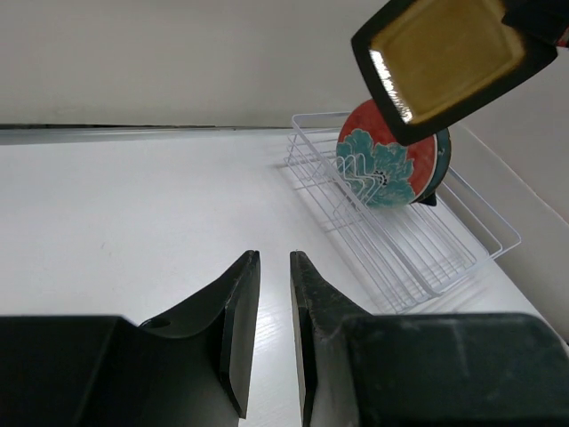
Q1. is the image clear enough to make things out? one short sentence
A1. Yes, it's slightly soft but bright enough to make out the main shapes and colours.

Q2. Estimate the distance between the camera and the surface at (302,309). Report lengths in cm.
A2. 8.4 cm

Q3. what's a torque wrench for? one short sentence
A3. It tightens a bolt or nut to a set torque.

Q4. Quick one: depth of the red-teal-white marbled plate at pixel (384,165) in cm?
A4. 67.3 cm

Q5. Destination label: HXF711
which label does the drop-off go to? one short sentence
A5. The drop-off goes to label HXF711.

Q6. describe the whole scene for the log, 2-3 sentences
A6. A white wire rack sits on a white surface, with a red plate bearing a teal flower pattern standing in it and a darker item behind it. A squarish yellow-brown item with a dark rim is up at the top right, with something black at its right edge. Two dark gripper fingers reach in from the bottom of the frame.

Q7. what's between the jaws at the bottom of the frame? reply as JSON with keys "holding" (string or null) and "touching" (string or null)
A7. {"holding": null, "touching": null}

